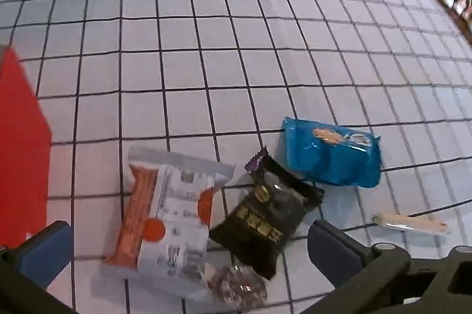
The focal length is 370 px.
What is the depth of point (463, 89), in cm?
35.8
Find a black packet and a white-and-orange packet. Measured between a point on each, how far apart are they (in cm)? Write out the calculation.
Black packet: at (266, 217), depth ≈ 24.1 cm
White-and-orange packet: at (168, 222), depth ≈ 23.3 cm
Gap in the image plane ≈ 6.6 cm
Depth gap = 24.1 - 23.3 = 0.8 cm
Total distance = √(gap in the image plane² + depth gap²) = √(6.6² + 0.8²) = 6.6 cm
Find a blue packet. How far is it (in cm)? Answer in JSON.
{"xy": [330, 153], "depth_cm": 25.8}
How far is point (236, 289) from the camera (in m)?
0.210
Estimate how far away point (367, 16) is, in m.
0.399
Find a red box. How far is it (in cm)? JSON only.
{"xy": [13, 153], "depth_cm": 19.3}
